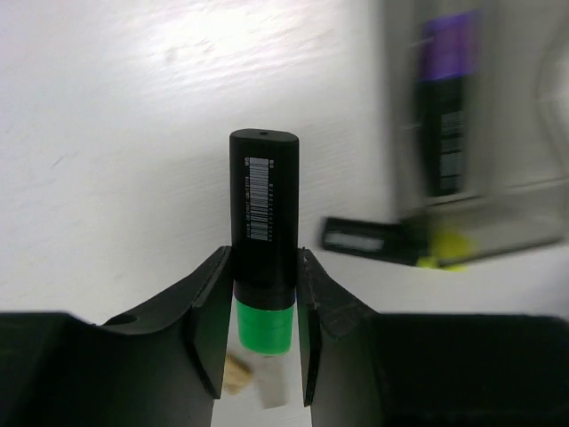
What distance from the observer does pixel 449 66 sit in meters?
0.200

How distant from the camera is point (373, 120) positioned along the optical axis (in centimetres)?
22.2

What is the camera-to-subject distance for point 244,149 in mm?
120

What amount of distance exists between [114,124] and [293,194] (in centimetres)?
13.8

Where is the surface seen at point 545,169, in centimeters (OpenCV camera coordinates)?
(19.0, -3.4, 24.5)

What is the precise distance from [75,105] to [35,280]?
12.3 centimetres

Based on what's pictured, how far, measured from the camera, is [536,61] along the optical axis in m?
0.220

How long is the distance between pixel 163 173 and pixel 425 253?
7.18 inches

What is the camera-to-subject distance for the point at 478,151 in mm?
235

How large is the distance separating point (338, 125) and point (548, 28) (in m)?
0.142

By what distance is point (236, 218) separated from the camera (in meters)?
0.134

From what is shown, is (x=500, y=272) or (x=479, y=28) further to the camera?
(x=500, y=272)

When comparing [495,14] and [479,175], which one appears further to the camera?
[479,175]

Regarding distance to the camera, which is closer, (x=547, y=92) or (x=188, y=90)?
(x=188, y=90)

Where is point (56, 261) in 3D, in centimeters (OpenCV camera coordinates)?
(-14.9, 3.0, 23.3)

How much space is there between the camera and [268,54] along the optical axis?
20.4 centimetres

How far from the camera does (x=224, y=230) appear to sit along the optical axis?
0.237 metres

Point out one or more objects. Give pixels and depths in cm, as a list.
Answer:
- highlighter (264, 213): 12.9 cm
